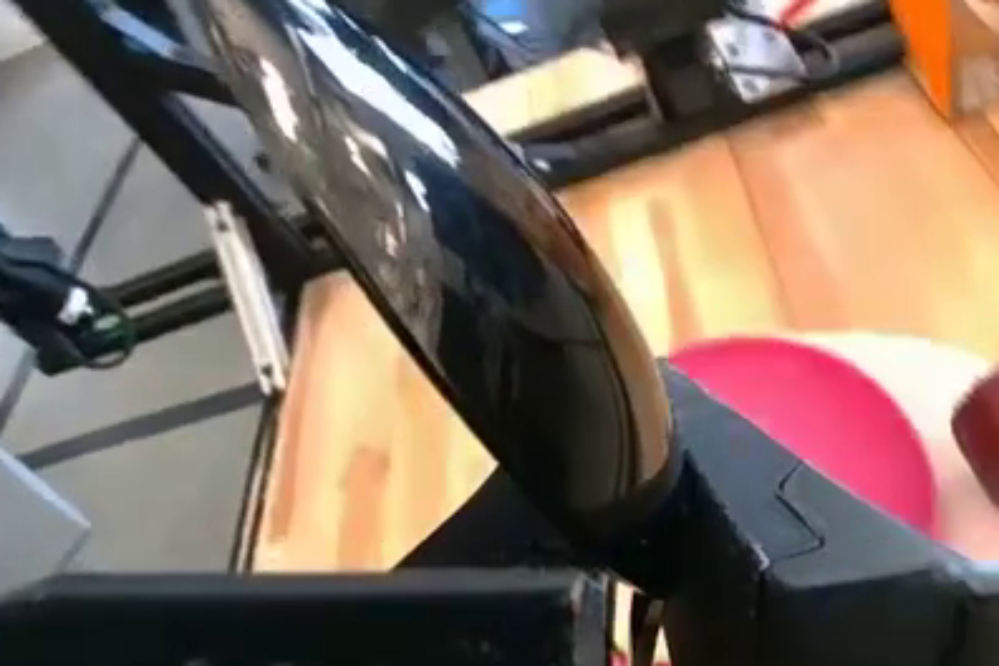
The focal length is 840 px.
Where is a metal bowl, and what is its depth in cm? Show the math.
Position in the image: (392, 140)
Edge pixels: (353, 272), (515, 151)
Apparent size = √((515 - 353)² + (272 - 151)²) = 202 px
Actual size ≈ 2.0 cm
Distance from the camera = focal length × actual size / apparent size = 840 × 2.0 / 202 = 8.3 cm
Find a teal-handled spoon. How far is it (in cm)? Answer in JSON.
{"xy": [442, 215], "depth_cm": 7.8}
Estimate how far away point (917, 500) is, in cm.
38.5
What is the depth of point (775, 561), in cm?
6.1
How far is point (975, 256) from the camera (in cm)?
48.5
